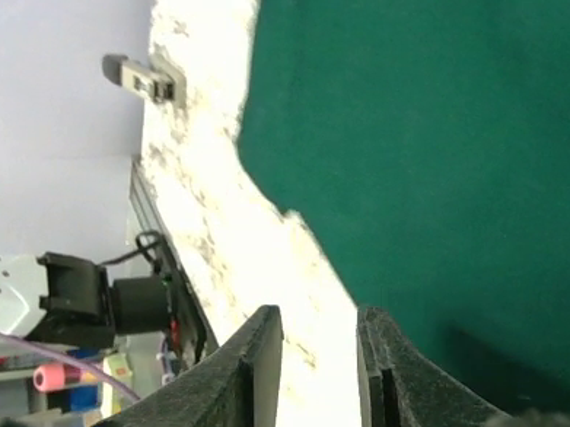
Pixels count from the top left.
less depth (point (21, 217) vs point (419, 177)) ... point (419, 177)
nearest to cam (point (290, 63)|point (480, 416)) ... point (480, 416)
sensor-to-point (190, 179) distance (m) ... 0.59
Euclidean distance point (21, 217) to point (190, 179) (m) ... 0.38
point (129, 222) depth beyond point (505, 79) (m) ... 0.76
